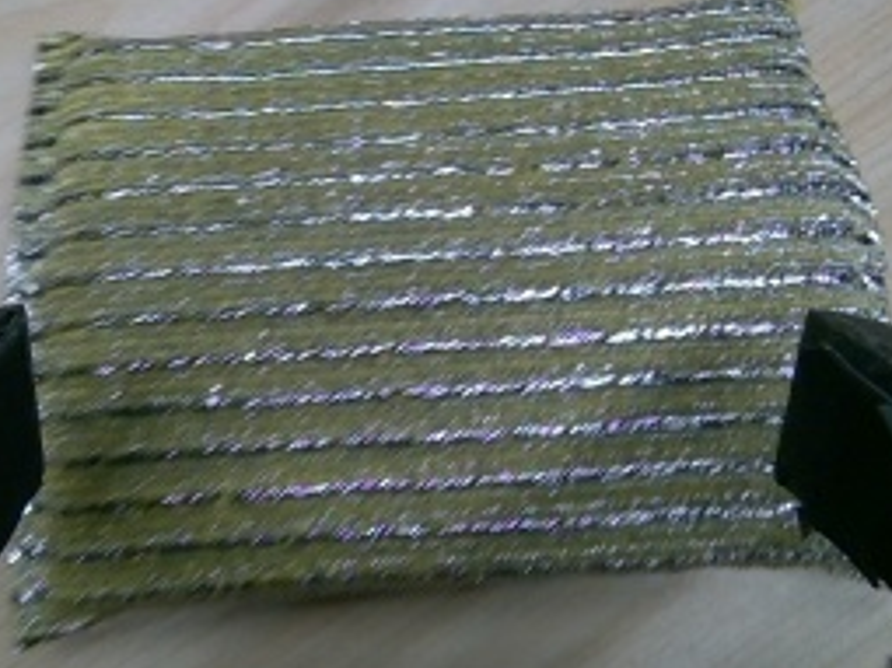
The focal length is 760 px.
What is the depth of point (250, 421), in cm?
12.0
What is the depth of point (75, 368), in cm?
12.2
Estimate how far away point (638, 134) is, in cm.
13.0
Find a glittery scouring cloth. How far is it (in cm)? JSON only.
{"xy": [428, 257], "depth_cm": 12.5}
